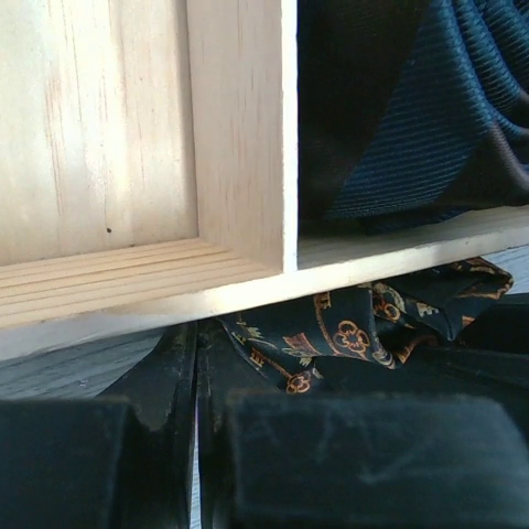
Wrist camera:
### Compared with the jaws, is the pale wooden divided tray at column 15, row 160 on the left or the right?
Left

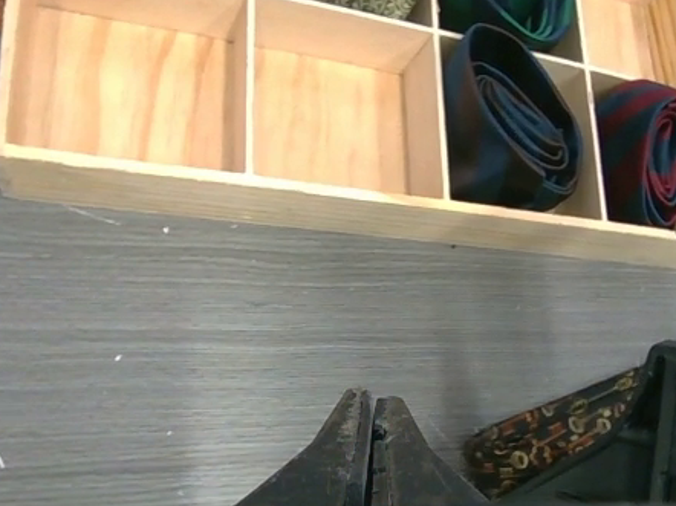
### Compared with the jaws, is the pale wooden divided tray at column 216, row 100 on the left or the right?
Left

